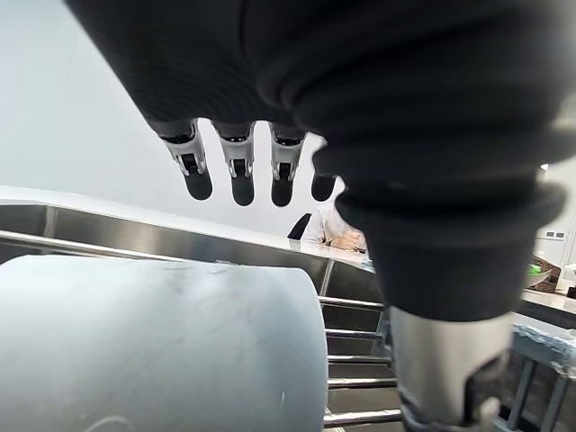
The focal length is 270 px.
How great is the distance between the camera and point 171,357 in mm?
95

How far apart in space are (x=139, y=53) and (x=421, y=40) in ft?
0.225

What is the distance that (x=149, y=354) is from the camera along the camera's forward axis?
0.311ft

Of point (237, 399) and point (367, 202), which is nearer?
point (367, 202)

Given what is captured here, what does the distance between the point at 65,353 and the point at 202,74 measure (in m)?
0.099

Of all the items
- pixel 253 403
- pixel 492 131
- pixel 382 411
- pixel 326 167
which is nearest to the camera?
pixel 492 131

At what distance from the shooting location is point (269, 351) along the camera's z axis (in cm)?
10.5

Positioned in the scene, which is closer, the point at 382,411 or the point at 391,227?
the point at 391,227

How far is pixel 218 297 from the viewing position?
0.115 meters

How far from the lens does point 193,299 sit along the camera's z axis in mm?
112

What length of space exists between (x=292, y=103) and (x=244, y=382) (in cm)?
9.3

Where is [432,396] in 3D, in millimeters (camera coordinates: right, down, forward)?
(38, 49, 78)

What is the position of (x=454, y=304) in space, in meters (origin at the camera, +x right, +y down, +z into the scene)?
(0.037, 0.019, 0.065)

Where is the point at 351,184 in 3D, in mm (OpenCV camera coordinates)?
(14, -10, 68)

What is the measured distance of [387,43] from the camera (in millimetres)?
46

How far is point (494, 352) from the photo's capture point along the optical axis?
2.87 inches

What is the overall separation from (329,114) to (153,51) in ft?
0.159

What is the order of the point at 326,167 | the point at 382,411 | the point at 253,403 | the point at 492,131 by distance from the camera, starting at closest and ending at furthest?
the point at 492,131 < the point at 326,167 < the point at 253,403 < the point at 382,411

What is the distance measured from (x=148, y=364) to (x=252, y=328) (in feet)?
0.121

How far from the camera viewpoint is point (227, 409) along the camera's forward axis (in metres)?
0.093

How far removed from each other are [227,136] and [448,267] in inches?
4.78

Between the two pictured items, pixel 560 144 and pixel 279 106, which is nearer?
pixel 560 144

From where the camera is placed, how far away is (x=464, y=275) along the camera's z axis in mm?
60
